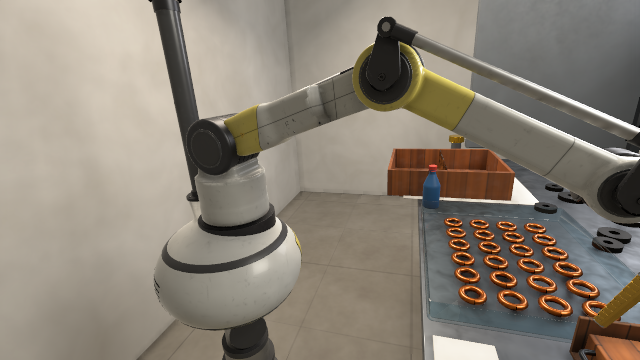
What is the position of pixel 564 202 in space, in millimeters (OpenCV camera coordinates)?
(1017, 94, 1238)

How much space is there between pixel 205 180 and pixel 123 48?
122.0 cm

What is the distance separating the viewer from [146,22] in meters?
1.526

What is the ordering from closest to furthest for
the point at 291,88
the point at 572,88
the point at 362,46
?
the point at 572,88
the point at 362,46
the point at 291,88

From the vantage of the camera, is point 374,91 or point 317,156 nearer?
point 374,91

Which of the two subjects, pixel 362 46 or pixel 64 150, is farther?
pixel 362 46

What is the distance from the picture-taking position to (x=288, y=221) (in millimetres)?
2987

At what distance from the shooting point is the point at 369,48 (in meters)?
0.435

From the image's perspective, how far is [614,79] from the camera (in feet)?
6.056

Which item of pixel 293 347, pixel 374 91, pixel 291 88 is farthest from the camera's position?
pixel 291 88

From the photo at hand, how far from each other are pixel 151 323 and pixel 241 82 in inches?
69.57

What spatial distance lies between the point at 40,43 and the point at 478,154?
201.7 centimetres

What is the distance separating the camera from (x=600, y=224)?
105.2 centimetres

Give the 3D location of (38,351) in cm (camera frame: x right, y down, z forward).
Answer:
(-106.5, 64.9, 112.7)

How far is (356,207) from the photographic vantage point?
10.541ft

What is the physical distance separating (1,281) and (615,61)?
3.184 metres

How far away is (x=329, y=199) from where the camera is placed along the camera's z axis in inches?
136.73

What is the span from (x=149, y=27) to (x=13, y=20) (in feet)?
1.972

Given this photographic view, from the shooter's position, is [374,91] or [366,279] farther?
[366,279]

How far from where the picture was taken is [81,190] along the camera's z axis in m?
1.253

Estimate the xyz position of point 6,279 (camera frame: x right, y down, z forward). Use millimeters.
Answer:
(-1083, 344, 1029)

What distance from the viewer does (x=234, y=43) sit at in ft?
7.474

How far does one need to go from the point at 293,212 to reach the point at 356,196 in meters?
0.800
